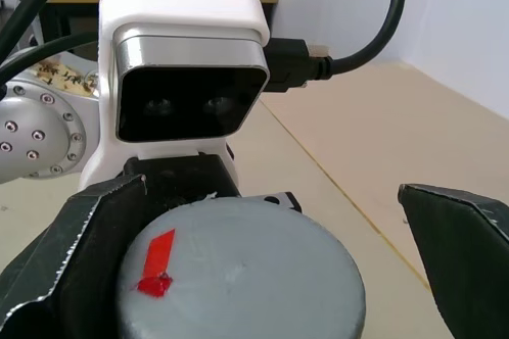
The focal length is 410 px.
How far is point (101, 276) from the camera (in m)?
0.067
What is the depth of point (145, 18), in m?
0.106
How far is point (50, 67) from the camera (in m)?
0.195
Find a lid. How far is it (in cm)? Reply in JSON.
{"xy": [237, 292], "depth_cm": 7.2}
